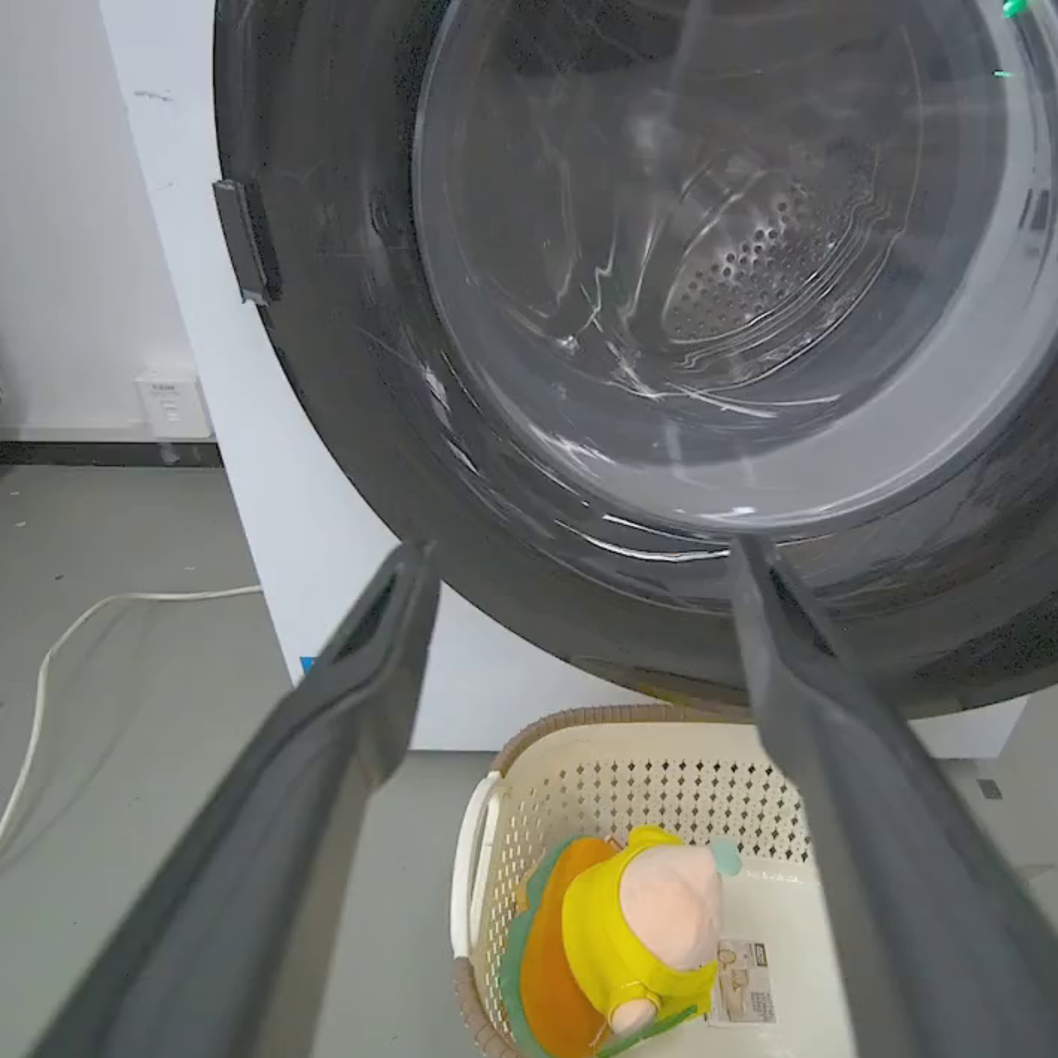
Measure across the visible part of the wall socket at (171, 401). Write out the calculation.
True size ≈ 10.7 cm
Opposite edges: (163, 370), (182, 439)
Apparent size = √((182 − 163)² + (439 − 370)²) = 72 px
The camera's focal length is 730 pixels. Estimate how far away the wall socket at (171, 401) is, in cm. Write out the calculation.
Depth = focal length × true size / apparent size = 730 × 10.7 / 72 = 108.5 cm
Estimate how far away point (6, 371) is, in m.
1.064
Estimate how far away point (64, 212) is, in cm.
93.0
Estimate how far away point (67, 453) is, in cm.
114.4
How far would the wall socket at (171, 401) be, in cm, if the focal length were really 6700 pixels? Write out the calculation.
Depth = focal length × true size / apparent size = 6700 × 10.7 / 72 = 995.7 cm
